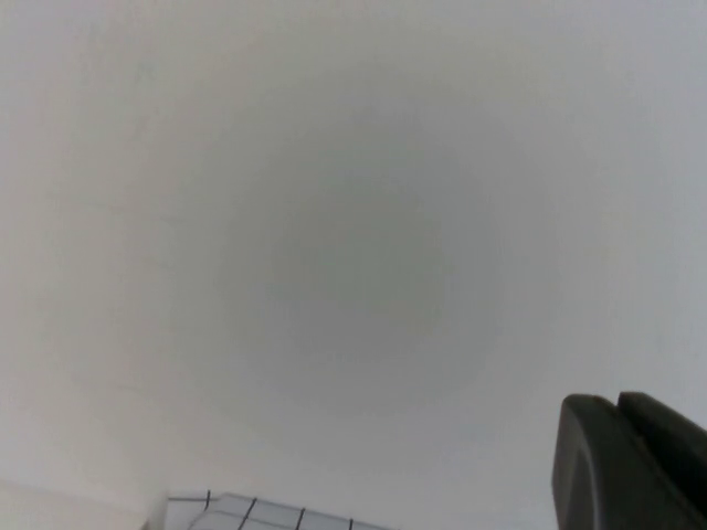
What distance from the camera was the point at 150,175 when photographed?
644 millimetres

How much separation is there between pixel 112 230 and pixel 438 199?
0.317 meters

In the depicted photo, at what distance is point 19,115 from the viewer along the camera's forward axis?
2.127ft

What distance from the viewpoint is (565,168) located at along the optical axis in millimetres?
616

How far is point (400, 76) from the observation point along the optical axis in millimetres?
609

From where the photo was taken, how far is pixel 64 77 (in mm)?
635

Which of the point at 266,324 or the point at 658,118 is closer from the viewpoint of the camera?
the point at 658,118

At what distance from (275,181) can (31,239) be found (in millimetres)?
250

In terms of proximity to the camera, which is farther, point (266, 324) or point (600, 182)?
point (266, 324)

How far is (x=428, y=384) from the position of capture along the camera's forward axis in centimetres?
68.7

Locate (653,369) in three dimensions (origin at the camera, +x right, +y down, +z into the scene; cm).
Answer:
(29.0, 9.5, 66.4)

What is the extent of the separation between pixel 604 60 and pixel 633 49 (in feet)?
0.085

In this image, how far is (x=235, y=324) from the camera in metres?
0.686

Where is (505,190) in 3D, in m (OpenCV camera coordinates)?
(0.138, -0.076, 0.625)

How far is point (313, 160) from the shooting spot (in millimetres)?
631

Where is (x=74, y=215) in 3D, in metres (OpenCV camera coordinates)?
(-0.274, -0.055, 0.658)

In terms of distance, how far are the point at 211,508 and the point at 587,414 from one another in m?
0.627

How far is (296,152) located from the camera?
2.067ft

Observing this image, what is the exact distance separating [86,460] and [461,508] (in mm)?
391

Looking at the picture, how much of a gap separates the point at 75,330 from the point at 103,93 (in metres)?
0.235

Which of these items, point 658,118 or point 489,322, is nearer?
point 658,118
